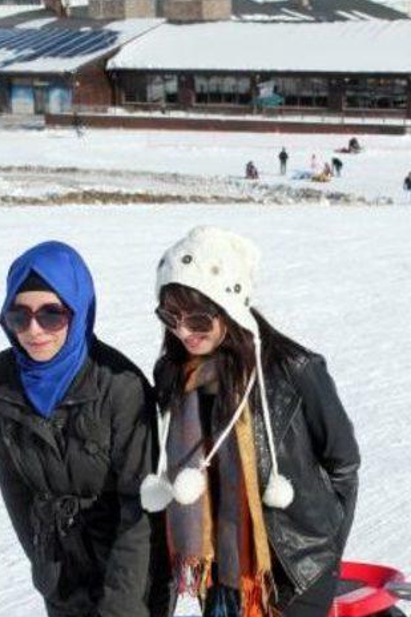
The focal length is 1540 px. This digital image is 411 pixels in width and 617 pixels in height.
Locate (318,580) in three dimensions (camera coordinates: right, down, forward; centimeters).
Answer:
(26, 63, 356)

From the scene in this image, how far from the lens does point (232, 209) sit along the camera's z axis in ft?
94.9

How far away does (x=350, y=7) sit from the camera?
7845 cm

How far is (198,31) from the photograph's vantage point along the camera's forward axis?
61.1 metres

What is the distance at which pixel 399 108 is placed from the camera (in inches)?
2161

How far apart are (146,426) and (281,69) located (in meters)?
52.3

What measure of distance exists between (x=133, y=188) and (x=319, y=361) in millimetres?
34032

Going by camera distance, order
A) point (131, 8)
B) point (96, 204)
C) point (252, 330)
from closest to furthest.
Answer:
point (252, 330), point (96, 204), point (131, 8)

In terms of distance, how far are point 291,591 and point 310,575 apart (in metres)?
0.06

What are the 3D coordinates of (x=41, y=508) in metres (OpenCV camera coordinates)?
(-0.39, 0.47, 3.65)

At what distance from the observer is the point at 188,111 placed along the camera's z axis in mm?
57010

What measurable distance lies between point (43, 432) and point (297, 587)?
68cm

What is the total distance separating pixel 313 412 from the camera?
3512 mm

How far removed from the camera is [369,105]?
2173 inches

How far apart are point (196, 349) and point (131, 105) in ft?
180

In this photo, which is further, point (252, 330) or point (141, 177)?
point (141, 177)

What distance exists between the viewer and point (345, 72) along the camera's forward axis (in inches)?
2137

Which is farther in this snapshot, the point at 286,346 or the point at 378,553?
the point at 378,553

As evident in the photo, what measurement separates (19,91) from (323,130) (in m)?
12.8

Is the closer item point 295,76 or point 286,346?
point 286,346

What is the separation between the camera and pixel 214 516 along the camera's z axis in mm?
3537

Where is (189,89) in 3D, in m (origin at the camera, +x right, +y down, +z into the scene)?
(-0.59, -8.10, 57.24)

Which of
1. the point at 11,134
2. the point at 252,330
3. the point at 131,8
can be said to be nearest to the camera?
the point at 252,330
